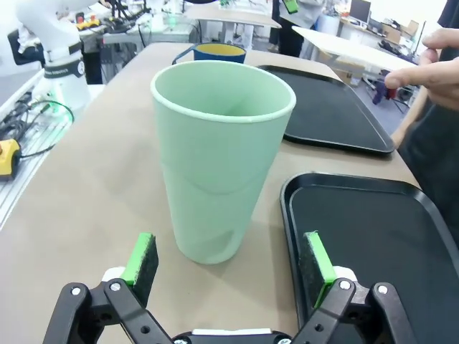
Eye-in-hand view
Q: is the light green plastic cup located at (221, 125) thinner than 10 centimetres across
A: yep
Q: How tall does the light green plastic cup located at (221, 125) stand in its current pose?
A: Its top is 15.9 centimetres up.
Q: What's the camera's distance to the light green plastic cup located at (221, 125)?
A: Around 12.0 centimetres.
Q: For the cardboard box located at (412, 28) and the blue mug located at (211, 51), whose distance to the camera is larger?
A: The cardboard box is the more distant one.
